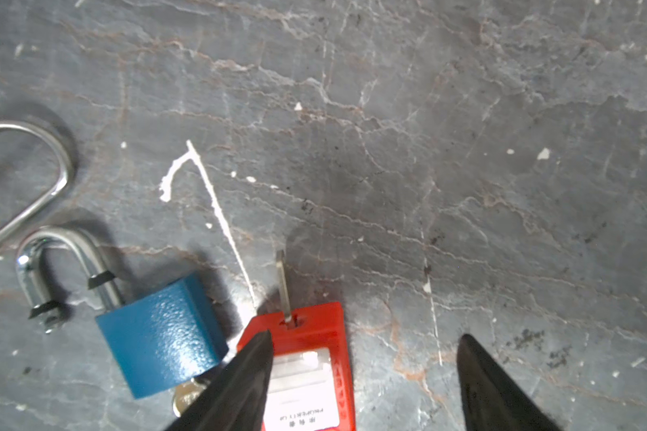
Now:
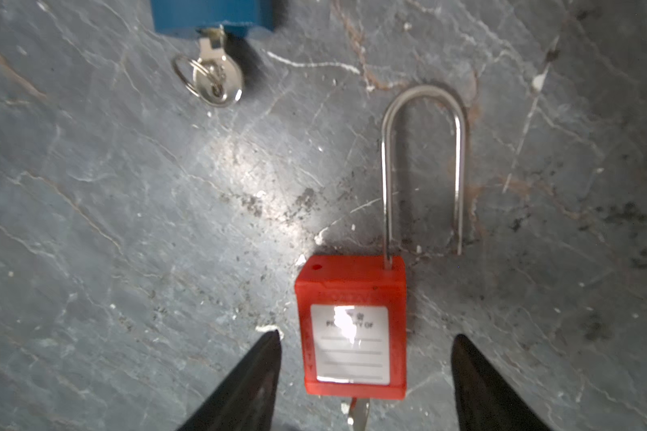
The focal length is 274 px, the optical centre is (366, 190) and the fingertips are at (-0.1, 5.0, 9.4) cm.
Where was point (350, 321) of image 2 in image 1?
out of view
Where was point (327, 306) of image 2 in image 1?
out of view
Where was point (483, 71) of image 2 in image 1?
[389, 298]
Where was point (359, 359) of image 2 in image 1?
out of view
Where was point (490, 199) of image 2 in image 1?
[434, 374]
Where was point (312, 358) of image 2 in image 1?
out of view
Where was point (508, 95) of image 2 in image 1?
[412, 304]
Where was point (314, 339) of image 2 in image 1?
out of view
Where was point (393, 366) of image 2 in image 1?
out of view
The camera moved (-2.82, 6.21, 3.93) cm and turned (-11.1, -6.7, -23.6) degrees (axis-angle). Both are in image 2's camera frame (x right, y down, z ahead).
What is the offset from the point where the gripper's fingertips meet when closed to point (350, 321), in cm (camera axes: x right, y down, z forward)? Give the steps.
Same point in image 1: out of view, so can't triangulate
Depth by eye ≈ 9.5 cm
Right of the camera ≈ -0.5 cm
Down from the camera ≈ 4.3 cm
From the fingertips = (right, down, depth) - fingertips = (-0.5, 4.3, 9.5) - (-0.1, 5.0, 9.4) = (-0.4, -0.7, 0.1) cm
Would closing now pinch that exact spot? yes
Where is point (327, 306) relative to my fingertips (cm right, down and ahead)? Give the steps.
Same point in image 1: out of view, so can't triangulate
Depth by eye ≈ 9.5 cm
Right of the camera ≈ -1.3 cm
Down from the camera ≈ 3.8 cm
From the fingertips = (right, down, depth) - fingertips = (-1.3, 3.8, 9.5) - (-0.1, 5.0, 9.4) = (-1.2, -1.2, 0.1) cm
Would closing now pinch that exact spot? maybe
